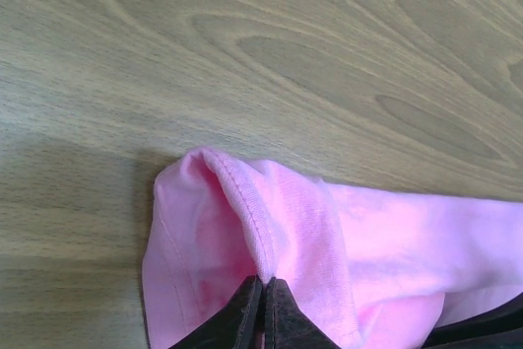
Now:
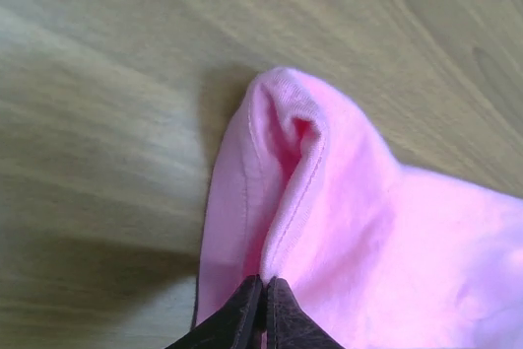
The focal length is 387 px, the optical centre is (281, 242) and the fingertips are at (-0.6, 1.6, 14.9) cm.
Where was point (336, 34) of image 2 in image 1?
[229, 128]
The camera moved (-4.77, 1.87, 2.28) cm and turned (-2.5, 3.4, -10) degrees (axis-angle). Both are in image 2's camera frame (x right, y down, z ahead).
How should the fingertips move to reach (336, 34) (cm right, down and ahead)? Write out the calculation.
Same point in image 1: (229, 128)
Lens distortion: small
Corrected for the turn = (229, 128) rotated by (2.5, -3.4, 10) degrees = (227, 99)
Shift in x = 227 - 336 = -109 px
Pixels from centre = 227 - 281 = -54 px
Depth = (focal length × move right - pixels from centre × move ahead) / shift = (387 × (-4.77) - (-54) × 2.28) / (-109) = (-1845.99 - (-123.12)) / (-109) = -1722.87 / (-109) = 15.8 cm
Right of the camera = (x - centre x) × depth / focal length = (336 - 281) × 15.8 / 387 = 2.2 cm
Down from the camera = (y - centre y) × depth / focal length = (34 - 242) × 15.8 / 387 = -8.5 cm
From the fingertips = (right, down, depth) - fingertips = (2.2, -8.5, 15.8) - (-0.6, 1.6, 14.9) = (2.8, -10.1, 0.9) cm
Between the fingers? no
